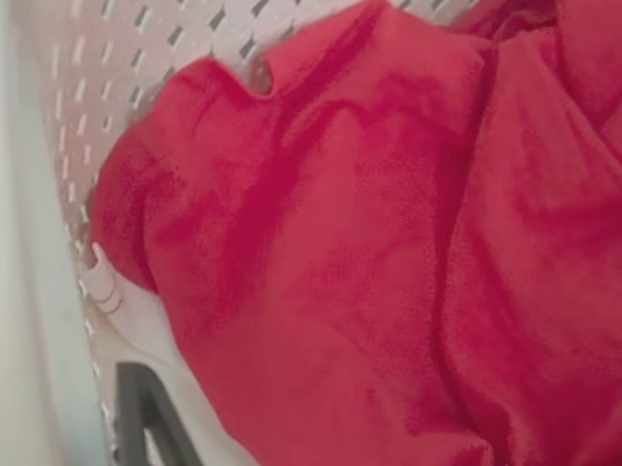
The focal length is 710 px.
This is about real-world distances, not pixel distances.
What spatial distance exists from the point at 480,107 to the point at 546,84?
0.66 inches

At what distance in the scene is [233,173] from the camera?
20.4 centimetres

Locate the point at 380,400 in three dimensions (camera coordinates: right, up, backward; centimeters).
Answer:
(1.8, -4.4, -19.7)

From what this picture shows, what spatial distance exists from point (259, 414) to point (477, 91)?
0.343 feet

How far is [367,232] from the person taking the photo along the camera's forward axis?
21.1 centimetres

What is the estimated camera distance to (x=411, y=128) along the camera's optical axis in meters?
0.22

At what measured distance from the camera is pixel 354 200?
8.32 inches

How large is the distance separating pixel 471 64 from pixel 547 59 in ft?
0.06

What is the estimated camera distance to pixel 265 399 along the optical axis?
19.6cm

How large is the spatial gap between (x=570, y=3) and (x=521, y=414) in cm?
10.6

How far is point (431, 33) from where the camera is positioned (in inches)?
8.54

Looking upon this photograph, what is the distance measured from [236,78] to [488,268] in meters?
0.08

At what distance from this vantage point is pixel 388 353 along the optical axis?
20.4cm

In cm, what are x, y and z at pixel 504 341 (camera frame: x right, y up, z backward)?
(4.8, -2.9, -20.2)

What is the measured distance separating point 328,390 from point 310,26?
99mm

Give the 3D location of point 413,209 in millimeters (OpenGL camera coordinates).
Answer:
(27, 6, -215)

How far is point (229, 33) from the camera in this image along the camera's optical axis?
0.651 ft

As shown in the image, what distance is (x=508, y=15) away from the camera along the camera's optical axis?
9.04 inches
